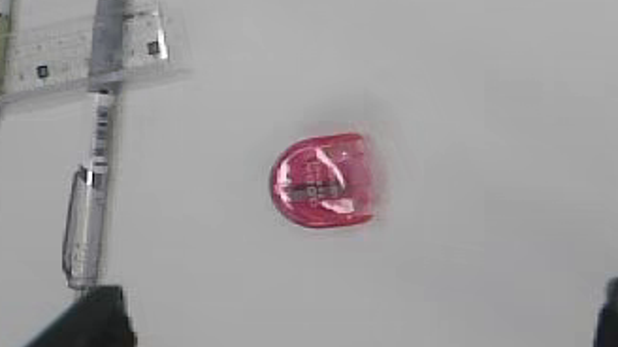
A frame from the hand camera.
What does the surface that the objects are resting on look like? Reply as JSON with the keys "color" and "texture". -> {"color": "light grey", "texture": "smooth"}
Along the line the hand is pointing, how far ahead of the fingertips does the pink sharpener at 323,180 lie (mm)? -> 223 mm
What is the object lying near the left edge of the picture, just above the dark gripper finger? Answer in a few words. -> A pen with a clear cap
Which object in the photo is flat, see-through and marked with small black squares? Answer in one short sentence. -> It looks like a clear plastic ruler.
